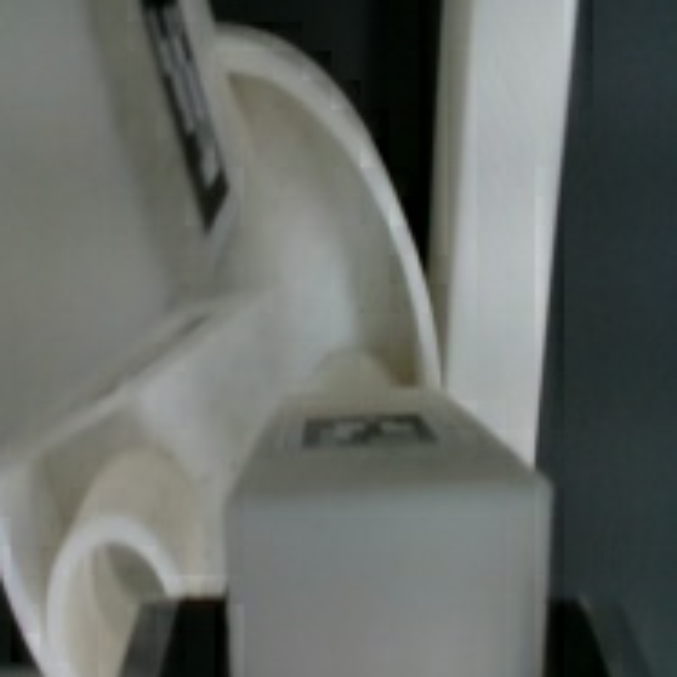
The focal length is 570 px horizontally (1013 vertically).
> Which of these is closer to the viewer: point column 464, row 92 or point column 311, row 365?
point column 464, row 92
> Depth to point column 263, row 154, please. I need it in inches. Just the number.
5.3
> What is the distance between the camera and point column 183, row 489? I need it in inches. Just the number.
5.8
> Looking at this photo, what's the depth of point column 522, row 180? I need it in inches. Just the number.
4.6
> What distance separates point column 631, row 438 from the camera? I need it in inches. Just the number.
6.4
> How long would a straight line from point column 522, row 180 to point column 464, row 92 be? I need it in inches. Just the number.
0.6
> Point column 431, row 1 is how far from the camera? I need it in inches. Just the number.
5.5
